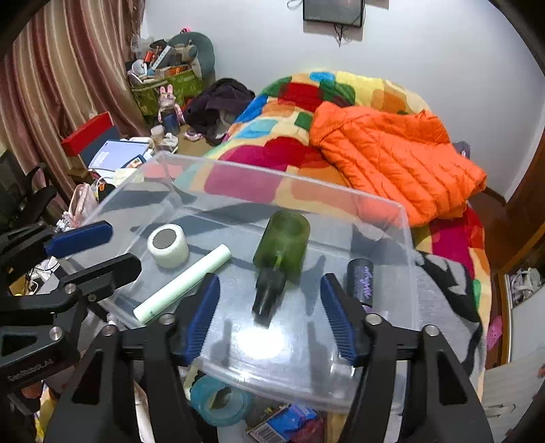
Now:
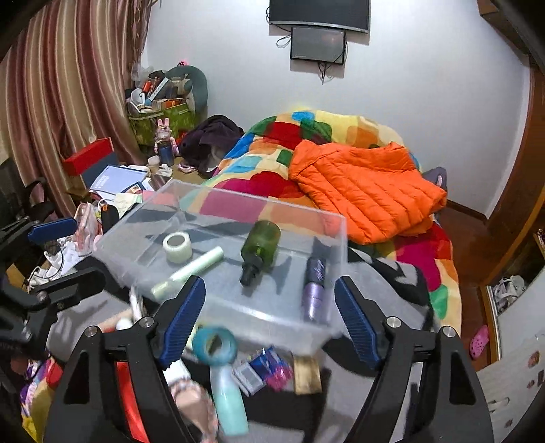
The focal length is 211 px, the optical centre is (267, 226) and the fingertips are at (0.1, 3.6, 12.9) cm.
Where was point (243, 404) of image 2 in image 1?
out of view
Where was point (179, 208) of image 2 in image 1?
[174, 187]
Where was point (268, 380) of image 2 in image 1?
[292, 438]
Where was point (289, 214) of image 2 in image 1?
[316, 192]
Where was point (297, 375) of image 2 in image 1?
[330, 431]
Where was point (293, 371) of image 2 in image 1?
[325, 428]
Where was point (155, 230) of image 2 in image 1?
[142, 219]
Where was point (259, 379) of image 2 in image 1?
[281, 438]
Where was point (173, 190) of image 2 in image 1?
[164, 166]
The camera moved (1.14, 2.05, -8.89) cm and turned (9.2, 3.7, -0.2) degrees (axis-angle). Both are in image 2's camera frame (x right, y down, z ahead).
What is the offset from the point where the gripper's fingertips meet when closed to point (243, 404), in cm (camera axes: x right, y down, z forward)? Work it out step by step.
Match in image 1: out of view, so can't triangulate
Depth: about 13.9 cm
Right of the camera: about -2.2 cm
Down from the camera: about 16.1 cm
Offset = (right, down, depth) - fingertips = (-2.2, 16.1, 13.9) - (0.1, 3.6, 12.9) = (-2.3, 12.5, 1.0) cm
Between the fingers? no
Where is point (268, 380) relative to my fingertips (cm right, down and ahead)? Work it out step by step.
Match in image 1: (292, 438)
Lens distortion: too large to triangulate
Depth: about 15.5 cm
Right of the camera: about 0.0 cm
Down from the camera: about 14.1 cm
Offset = (right, down, depth) - fingertips = (0.0, 14.1, 15.5) - (0.1, 3.6, 12.9) = (-0.1, 10.5, 2.6) cm
Between the fingers? no
